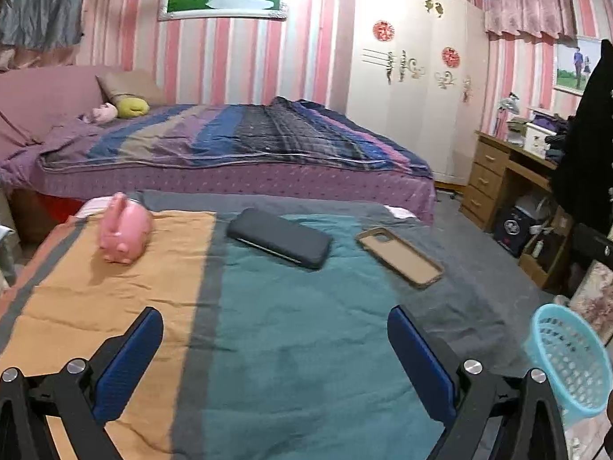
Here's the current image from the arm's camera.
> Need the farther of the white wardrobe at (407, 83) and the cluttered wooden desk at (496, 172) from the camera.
white wardrobe
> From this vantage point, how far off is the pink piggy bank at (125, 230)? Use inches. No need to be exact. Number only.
13
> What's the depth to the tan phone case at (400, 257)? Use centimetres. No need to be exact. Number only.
40
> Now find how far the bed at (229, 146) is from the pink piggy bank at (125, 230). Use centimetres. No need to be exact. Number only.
72
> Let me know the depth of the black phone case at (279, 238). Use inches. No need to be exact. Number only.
16
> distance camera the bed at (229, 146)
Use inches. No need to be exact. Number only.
38
